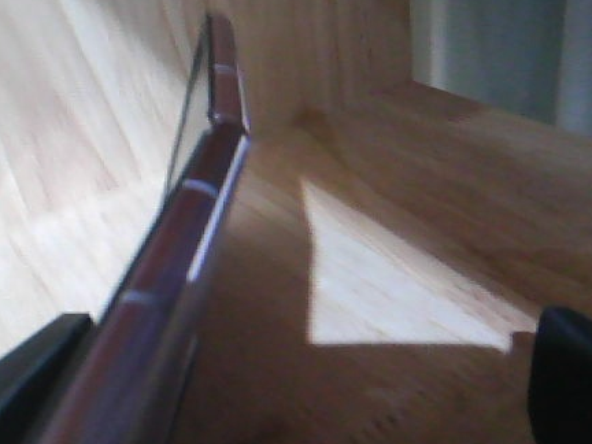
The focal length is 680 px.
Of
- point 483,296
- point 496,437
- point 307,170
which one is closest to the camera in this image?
point 496,437

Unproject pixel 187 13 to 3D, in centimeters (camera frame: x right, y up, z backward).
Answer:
(-3.9, 7.6, -24.4)

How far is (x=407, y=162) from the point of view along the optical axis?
25.8 centimetres

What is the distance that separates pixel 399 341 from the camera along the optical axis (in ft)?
0.576

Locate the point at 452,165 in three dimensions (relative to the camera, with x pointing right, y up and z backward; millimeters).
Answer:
(59, 21, -253)

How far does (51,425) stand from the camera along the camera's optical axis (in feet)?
0.265

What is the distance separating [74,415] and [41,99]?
0.551 feet

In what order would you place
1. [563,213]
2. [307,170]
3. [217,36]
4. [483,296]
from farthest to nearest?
1. [307,170]
2. [563,213]
3. [483,296]
4. [217,36]

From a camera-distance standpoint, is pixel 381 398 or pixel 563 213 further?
pixel 563 213

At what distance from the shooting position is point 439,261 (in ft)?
0.669

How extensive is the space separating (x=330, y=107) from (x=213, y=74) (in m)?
0.190

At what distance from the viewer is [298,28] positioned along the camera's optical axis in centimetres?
27.5

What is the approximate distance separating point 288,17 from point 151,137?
7.4 centimetres

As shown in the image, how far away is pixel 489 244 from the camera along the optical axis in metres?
0.209

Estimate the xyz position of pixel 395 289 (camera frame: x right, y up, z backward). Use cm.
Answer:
(2.9, -2.0, -19.4)

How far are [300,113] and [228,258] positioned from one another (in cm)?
10.1

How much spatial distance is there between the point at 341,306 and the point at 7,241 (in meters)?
0.122

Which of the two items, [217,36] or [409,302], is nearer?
[217,36]

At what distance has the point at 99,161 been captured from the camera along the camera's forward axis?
0.245 meters

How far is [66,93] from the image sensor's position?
230 millimetres

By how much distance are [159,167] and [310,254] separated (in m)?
0.081

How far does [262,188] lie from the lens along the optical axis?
0.817ft

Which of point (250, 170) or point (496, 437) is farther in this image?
point (250, 170)
